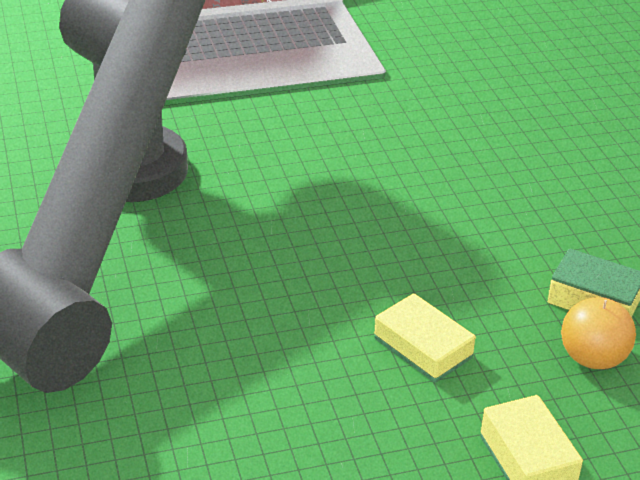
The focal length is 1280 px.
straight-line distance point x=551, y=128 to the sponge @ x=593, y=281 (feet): 1.2
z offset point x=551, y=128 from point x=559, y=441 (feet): 1.6
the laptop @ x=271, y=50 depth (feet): 6.0
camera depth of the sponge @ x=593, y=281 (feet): 4.6
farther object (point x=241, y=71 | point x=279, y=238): point x=241, y=71
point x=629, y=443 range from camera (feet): 4.1
